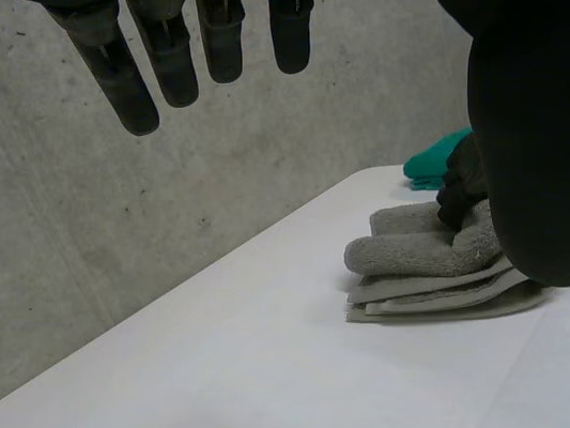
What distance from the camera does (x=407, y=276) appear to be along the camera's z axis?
425mm

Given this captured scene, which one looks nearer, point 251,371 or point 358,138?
point 251,371

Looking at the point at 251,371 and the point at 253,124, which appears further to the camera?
the point at 253,124

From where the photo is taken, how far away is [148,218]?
690mm

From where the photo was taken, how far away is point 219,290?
2.093 ft

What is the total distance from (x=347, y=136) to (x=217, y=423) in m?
0.749

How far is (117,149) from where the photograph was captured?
2.156 ft

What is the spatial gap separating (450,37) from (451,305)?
1.148m

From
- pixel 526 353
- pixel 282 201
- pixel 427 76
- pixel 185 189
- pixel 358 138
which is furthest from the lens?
pixel 427 76

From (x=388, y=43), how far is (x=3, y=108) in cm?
87.7

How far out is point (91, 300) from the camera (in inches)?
25.08

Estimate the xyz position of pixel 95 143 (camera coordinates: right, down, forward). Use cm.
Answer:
(-28.2, -10.4, 63.7)

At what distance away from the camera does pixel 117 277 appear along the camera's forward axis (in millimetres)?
660

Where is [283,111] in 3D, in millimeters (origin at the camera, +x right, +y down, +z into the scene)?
(-2, -209, 866)

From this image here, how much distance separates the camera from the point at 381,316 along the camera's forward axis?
430 mm

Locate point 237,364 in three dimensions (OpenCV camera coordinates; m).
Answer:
(-0.049, 0.159, 0.442)

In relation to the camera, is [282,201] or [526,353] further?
[282,201]

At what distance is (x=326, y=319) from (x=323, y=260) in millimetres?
151

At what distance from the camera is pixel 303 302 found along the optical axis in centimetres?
51.4

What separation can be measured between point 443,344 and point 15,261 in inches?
21.56

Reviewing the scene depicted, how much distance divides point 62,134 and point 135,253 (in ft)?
0.671

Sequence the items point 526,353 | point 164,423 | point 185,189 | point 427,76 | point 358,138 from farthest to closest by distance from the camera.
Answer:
point 427,76, point 358,138, point 185,189, point 164,423, point 526,353

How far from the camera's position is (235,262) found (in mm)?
728
